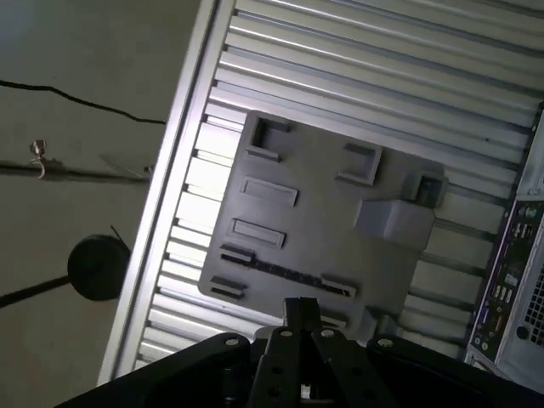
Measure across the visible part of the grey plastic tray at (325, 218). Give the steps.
Actual size ~ 21.8 cm
Edge pixels: (222, 200), (419, 257)
Size in pixels = sqrt((419 - 222)**2 + (257 - 200)**2) = 205 px
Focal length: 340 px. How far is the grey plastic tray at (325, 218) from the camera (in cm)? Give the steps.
Depth = focal length * actual size / size in pixels = 340 * 21.8 / 205 = 36.2 cm
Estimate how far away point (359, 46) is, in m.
0.357
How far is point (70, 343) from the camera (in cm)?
121.8
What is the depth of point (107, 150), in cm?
119.3
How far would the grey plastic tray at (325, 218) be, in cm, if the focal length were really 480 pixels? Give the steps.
Depth = focal length * actual size / size in pixels = 480 * 21.8 / 205 = 51.0 cm
